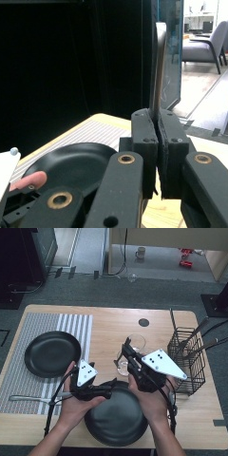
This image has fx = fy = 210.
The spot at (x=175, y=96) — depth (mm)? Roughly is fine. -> Approximately 2057 mm.
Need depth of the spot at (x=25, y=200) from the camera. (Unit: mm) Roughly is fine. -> Approximately 210 mm.
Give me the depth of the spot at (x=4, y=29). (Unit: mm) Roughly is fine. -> Approximately 1060 mm.
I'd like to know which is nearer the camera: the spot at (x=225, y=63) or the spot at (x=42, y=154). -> The spot at (x=42, y=154).
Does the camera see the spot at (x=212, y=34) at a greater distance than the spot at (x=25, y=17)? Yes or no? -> Yes.
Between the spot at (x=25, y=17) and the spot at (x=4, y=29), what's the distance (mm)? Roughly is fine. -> Approximately 135 mm.
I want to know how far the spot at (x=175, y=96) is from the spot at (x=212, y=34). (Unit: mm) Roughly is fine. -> Approximately 1645 mm.
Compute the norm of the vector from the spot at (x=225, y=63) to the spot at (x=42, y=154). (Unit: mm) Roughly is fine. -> Approximately 3709 mm.
